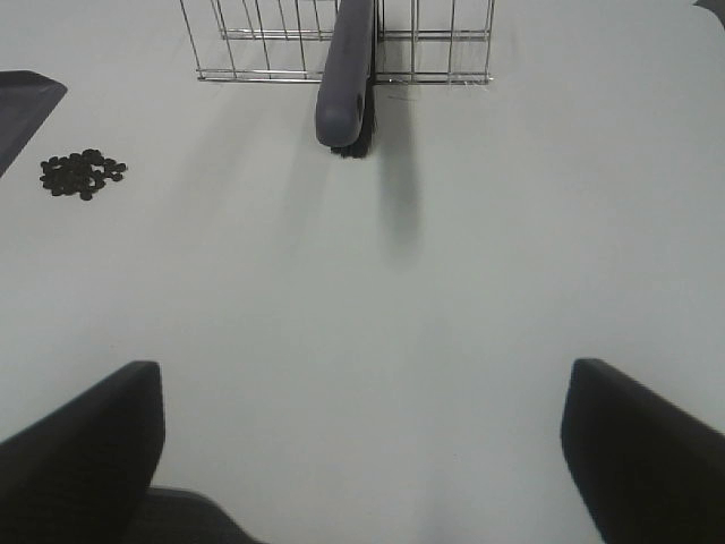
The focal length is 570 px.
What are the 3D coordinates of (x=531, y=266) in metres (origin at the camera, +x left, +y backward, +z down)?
(-0.126, -0.424, 0.011)

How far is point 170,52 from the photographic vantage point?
62.3cm

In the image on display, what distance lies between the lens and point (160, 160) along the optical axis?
51.6cm

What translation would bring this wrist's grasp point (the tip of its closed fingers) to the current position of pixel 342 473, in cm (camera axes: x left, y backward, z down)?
(1.2, -21.7, 9.9)

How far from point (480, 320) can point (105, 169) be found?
0.354 meters

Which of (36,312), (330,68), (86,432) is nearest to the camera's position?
(86,432)

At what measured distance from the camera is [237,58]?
613 millimetres

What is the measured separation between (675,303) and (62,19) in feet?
2.310

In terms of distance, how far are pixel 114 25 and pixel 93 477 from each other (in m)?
0.689

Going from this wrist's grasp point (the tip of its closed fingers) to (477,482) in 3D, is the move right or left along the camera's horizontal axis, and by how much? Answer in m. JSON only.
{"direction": "right", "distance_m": 0.066}

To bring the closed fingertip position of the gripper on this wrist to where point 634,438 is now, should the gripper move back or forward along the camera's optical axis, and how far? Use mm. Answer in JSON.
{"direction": "back", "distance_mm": 26}

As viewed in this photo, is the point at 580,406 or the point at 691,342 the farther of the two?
the point at 691,342

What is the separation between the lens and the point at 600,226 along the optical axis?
0.446 metres

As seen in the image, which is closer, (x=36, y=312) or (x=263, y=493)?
(x=263, y=493)

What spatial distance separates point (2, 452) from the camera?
81mm

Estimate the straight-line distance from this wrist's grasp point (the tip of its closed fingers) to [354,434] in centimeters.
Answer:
24.5

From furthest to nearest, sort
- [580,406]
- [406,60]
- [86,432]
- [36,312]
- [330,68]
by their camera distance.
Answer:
1. [406,60]
2. [36,312]
3. [330,68]
4. [580,406]
5. [86,432]

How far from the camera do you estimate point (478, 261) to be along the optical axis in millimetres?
430

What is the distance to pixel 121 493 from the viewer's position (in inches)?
3.97

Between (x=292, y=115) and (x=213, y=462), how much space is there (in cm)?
33.3

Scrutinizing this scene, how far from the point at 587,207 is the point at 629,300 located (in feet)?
0.295

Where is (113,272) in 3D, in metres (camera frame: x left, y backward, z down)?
(0.191, -0.438, 0.015)

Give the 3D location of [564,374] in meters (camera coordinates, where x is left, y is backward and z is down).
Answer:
(-0.131, -0.370, 0.079)

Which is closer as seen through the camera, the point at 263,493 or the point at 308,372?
the point at 263,493

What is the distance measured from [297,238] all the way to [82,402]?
0.357m

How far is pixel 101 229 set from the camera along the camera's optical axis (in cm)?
46.6

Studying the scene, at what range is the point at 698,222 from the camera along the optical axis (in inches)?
17.50
